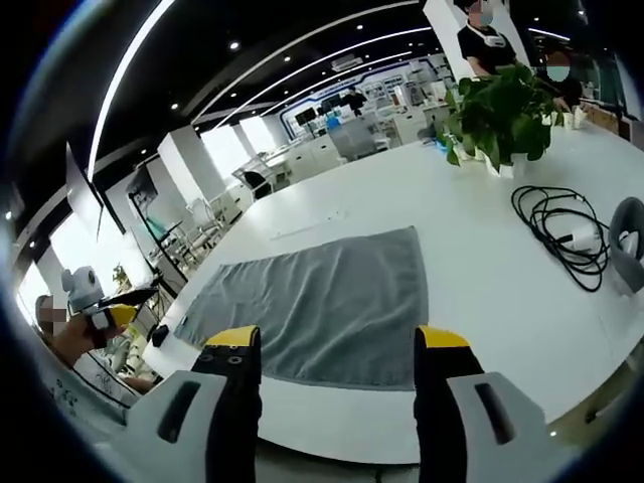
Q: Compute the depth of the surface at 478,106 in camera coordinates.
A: approx. 33cm
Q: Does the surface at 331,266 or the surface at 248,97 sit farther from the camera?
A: the surface at 248,97
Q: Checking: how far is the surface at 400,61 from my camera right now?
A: approx. 462cm
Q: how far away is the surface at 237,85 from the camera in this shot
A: approx. 375cm
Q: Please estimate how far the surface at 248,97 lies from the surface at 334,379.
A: approx. 646cm
